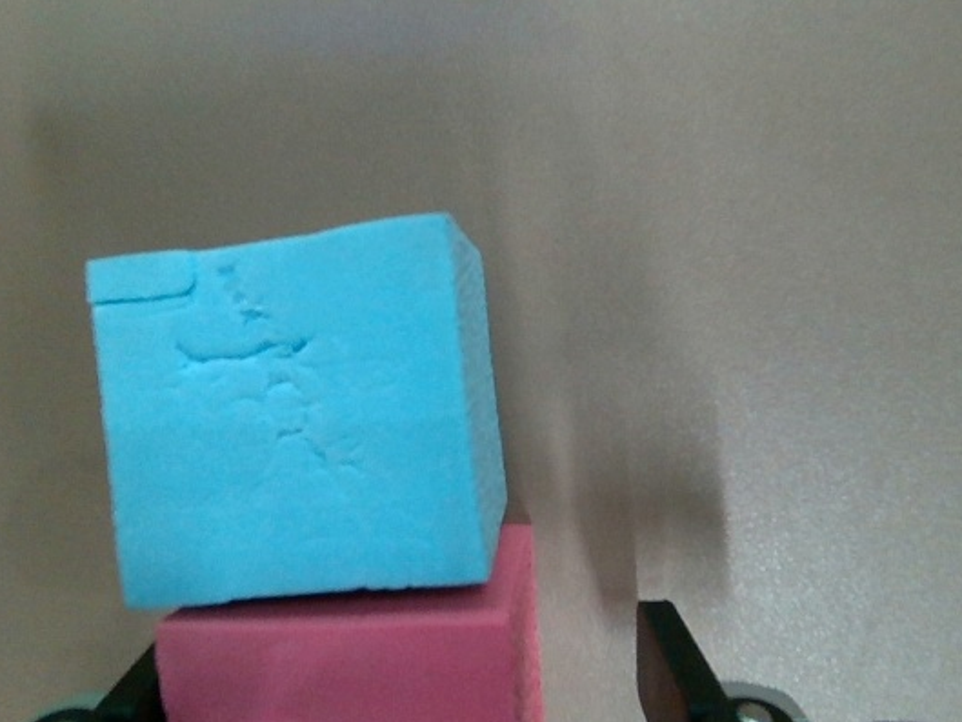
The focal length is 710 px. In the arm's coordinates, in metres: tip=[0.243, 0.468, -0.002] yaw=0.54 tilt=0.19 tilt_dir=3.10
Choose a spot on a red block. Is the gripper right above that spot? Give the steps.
Red block: pixel (348, 690)
Where the gripper would land: (430, 612)
Gap right in the picture ≈ -0.002 m
Gap up in the picture ≈ 0.009 m (measured in the arm's xy plane; from this camera angle, the point appears below the landing spot)
Picture right, in the arm's axes = (cos(yaw), sin(yaw)) = (cos(0.54), sin(0.54)) = (0.858, 0.514)
Picture up, in the arm's axes = (-sin(yaw), cos(yaw)) = (-0.514, 0.858)
Move = gap right · picture right + gap up · picture up = -0.002 · (0.858, 0.514) + 0.009 · (-0.514, 0.858) = (-0.006, 0.007) m
Goal = tip + move = (0.243, 0.468) + (-0.006, 0.007) = (0.237, 0.475) m
Length of the move = √((-0.006)² + 0.007²) = 0.009 m
Lined up (within 0.02 m)? 0.009 < 0.02, so yes
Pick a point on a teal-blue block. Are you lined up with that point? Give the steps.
Teal-blue block: pixel (293, 437)
Where the gripper would land: (430, 612)
Gap right in the picture ≈ -0.011 m
Gap up in the picture ≈ 0.048 m
Picture right, in the arm's axes = (cos(yaw), sin(yaw)) = (cos(0.54), sin(0.54)) = (0.858, 0.514)
Picture up, in the arm's axes = (-sin(yaw), cos(yaw)) = (-0.514, 0.858)
Move = gap right · picture right + gap up · picture up = -0.011 · (0.858, 0.514) + 0.048 · (-0.514, 0.858) = (-0.034, 0.036) m
Goal = tip + move = (0.243, 0.468) + (-0.034, 0.036) = (0.209, 0.504) m
Length of the move = √((-0.034)² + 0.036²) = 0.050 m
Lined up (within 0.02 m)? 0.050 ≥ 0.02, so no
